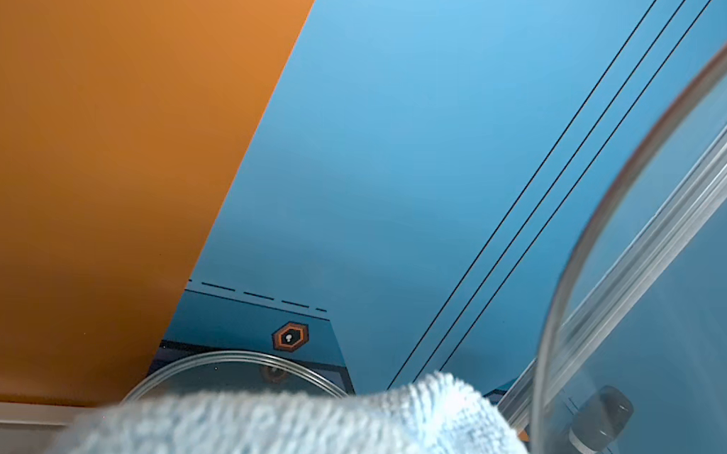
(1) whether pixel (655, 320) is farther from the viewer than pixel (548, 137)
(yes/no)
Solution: Yes.
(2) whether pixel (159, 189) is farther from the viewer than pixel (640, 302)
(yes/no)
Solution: No.
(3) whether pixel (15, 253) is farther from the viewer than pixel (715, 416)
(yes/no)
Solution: No.
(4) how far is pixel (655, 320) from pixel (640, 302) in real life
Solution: 34 millimetres.
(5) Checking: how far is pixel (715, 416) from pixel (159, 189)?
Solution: 704 millimetres.
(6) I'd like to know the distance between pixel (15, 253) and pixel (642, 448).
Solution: 772 millimetres.
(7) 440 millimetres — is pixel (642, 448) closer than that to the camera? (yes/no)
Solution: No.
